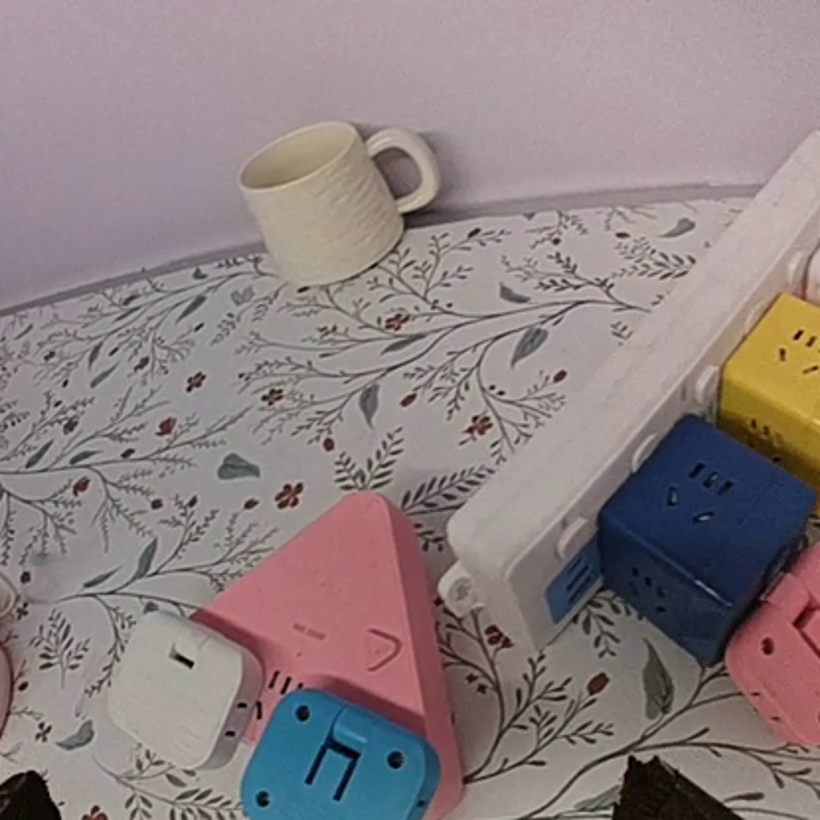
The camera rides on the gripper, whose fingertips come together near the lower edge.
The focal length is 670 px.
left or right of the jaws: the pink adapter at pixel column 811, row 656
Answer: Right.
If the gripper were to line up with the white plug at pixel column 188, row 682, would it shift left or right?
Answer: Left.
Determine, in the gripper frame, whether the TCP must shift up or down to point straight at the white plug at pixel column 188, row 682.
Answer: Down.
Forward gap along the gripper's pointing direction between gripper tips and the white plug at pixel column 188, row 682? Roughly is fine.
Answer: ~5in.
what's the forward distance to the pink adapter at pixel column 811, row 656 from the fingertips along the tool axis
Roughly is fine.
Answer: ~3in.
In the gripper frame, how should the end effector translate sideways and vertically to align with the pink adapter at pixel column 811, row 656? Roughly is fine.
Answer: Right by 7in; down by 2in.
